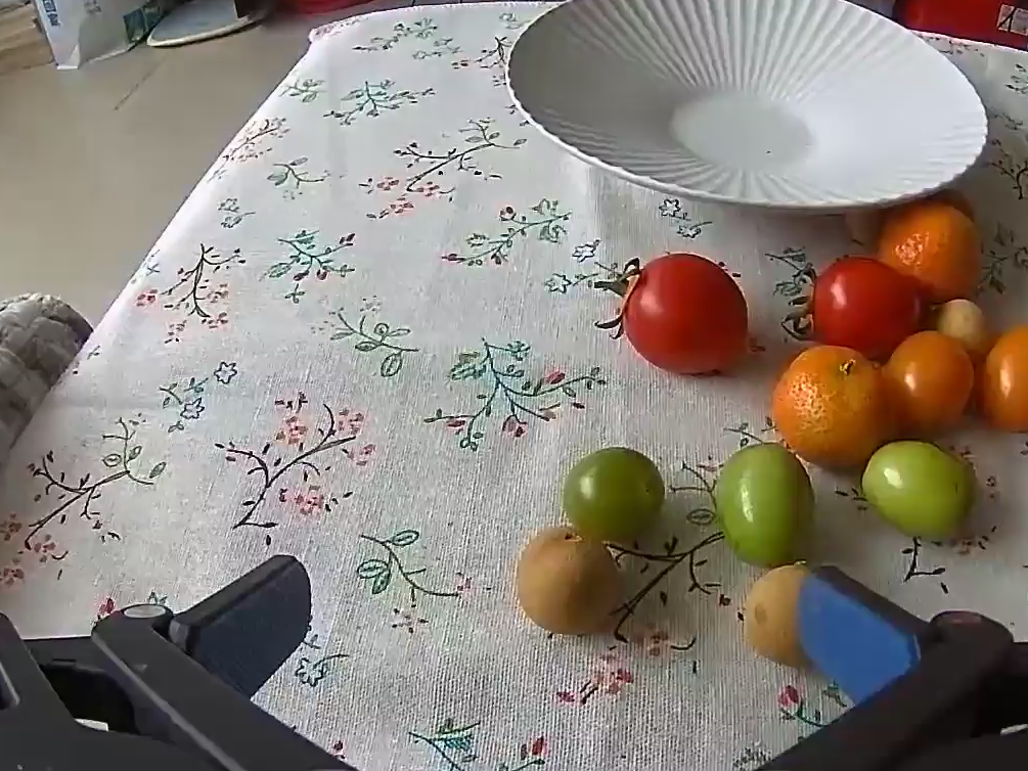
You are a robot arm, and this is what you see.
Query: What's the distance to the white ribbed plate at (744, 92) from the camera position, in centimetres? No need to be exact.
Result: approximately 34 cm
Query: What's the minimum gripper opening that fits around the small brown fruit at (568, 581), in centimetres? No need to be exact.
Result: approximately 3 cm
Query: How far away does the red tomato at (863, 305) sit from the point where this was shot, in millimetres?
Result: approximately 227 mm
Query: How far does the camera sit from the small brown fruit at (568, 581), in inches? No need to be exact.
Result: approximately 7 in
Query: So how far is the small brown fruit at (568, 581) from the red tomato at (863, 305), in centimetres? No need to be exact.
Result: approximately 13 cm
